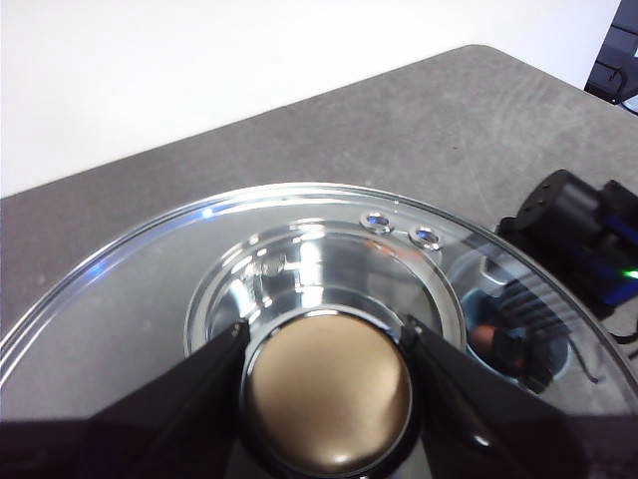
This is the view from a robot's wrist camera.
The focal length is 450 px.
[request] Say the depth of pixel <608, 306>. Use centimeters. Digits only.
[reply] 33.9
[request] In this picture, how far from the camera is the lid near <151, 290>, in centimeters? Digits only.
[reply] 17.8
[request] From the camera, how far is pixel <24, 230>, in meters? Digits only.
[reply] 0.664
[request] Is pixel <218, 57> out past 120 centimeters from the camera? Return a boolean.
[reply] false
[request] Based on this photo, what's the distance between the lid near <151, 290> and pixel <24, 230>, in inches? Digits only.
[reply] 24.1
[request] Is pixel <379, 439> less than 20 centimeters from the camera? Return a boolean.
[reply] true
